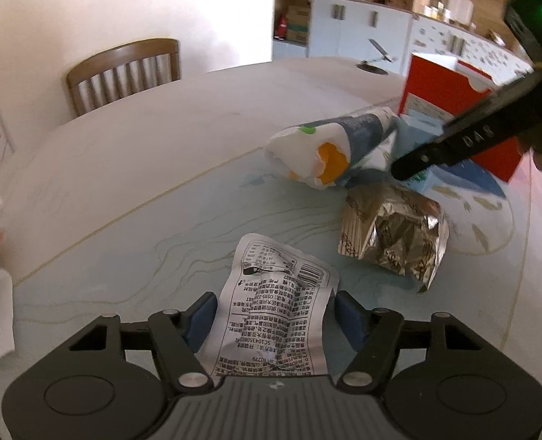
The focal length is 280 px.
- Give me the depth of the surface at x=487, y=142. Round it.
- Approximately 12 centimeters
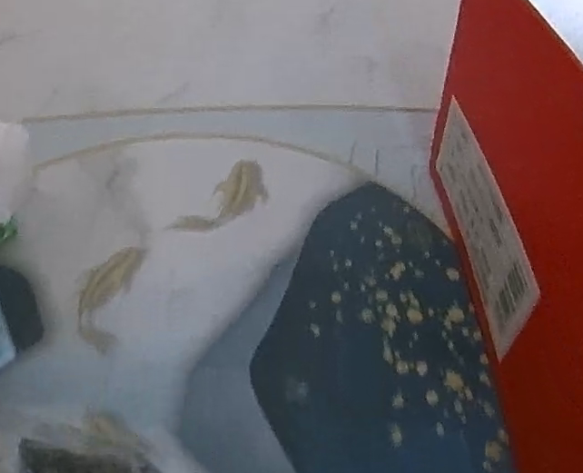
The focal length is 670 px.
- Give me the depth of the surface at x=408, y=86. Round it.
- Approximately 35 centimeters
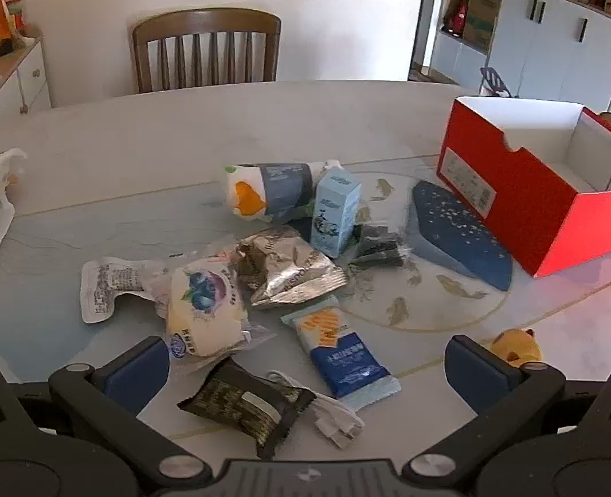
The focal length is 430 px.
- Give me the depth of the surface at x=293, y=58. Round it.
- Approximately 136 centimeters
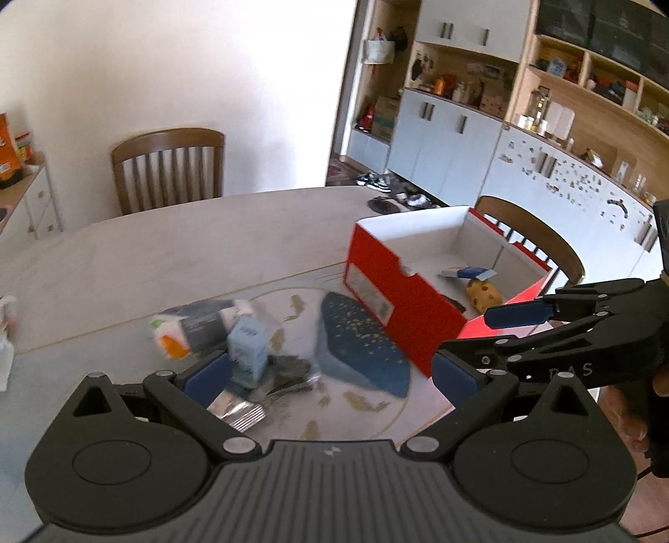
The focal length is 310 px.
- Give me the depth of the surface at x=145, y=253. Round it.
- Approximately 46 centimeters
